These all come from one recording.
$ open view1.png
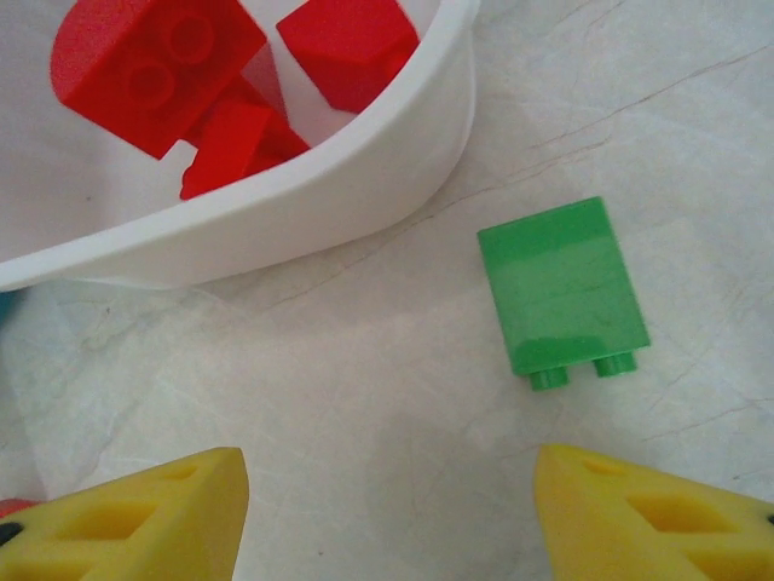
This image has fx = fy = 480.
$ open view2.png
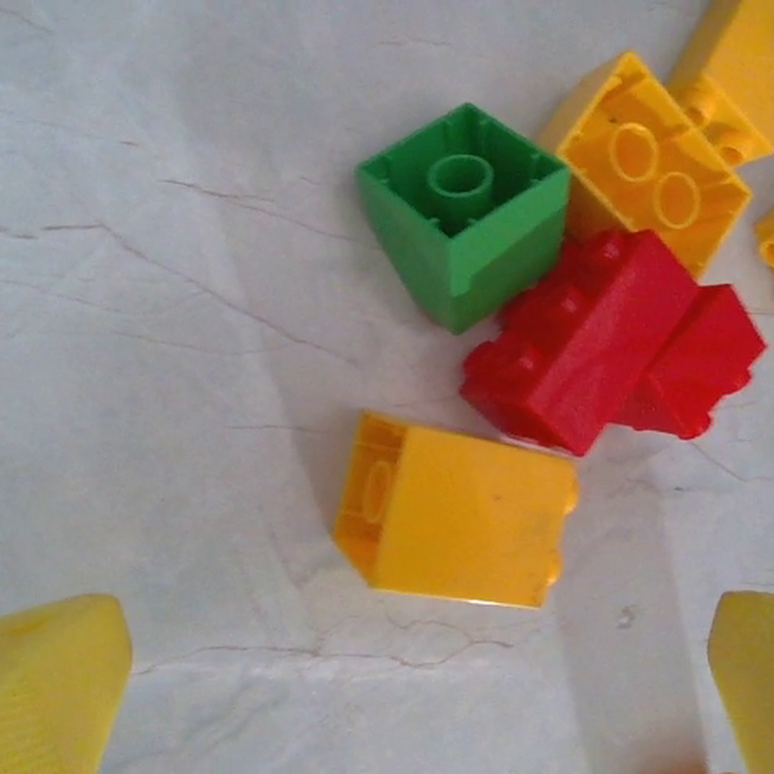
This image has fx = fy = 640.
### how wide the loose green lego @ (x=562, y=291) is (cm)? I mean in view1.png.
~3.2 cm

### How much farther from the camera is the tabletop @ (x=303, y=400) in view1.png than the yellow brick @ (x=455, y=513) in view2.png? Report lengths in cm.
2.7 cm

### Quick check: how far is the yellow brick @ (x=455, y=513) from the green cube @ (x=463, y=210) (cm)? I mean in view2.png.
~6.0 cm

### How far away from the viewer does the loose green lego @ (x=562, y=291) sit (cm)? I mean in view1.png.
~11.5 cm

